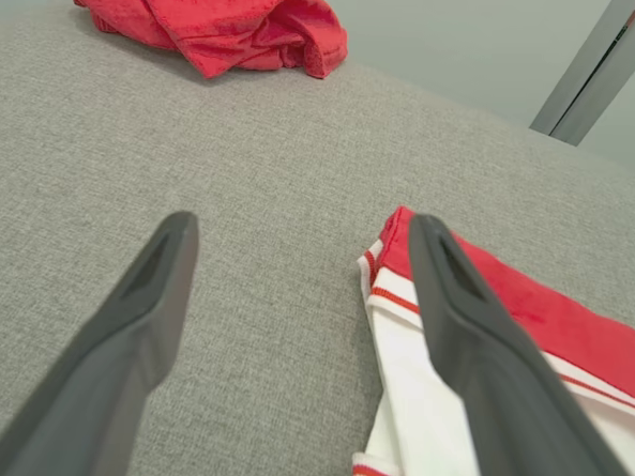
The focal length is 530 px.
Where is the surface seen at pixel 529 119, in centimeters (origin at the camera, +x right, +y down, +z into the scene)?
(30.0, -17.0, 74.9)

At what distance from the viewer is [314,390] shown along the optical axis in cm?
20.4

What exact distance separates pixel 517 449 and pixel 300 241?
0.191 meters

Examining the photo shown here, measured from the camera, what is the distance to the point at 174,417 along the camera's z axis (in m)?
0.183

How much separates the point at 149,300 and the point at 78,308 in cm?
13.5

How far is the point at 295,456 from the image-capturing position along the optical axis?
0.187 meters

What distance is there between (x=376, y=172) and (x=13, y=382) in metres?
0.215

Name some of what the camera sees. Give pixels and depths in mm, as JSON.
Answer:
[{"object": "sleeve", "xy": [417, 434], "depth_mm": 181}]

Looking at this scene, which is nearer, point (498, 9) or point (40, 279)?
point (40, 279)

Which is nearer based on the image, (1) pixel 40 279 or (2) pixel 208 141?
(1) pixel 40 279

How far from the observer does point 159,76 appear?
0.328 m

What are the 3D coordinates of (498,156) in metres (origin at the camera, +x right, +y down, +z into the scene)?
(0.129, -0.059, 0.377)

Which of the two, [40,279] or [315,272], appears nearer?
[40,279]

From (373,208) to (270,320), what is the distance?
98 mm

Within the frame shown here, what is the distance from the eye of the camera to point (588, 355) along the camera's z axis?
22.1cm

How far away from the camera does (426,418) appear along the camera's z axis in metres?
0.186

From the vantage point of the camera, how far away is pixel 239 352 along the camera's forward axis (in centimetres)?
20.5

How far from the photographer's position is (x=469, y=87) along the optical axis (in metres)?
0.738
